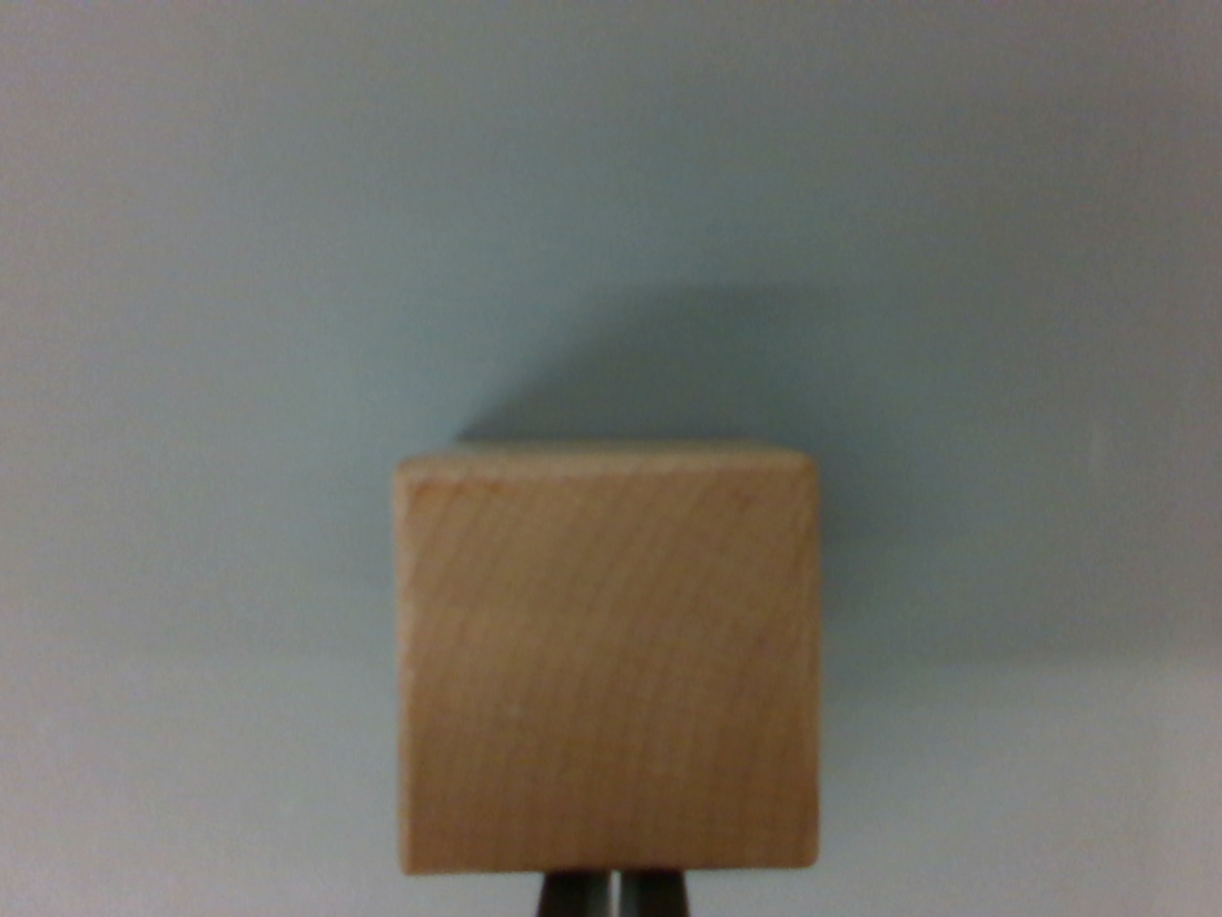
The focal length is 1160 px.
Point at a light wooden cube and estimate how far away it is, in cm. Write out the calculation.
Position in the image: (608, 602)
Opposite edges: (604, 446), (611, 868)
Size in pixels = √((611 - 604)² + (868 - 446)²) = 422 px
Physical size ≈ 4.3 cm
Distance = focal length · physical size / size in pixels = 1160 · 4.3 / 422 = 11.8 cm
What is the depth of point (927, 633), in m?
0.17
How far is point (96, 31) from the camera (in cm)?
15.2
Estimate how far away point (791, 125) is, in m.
0.16
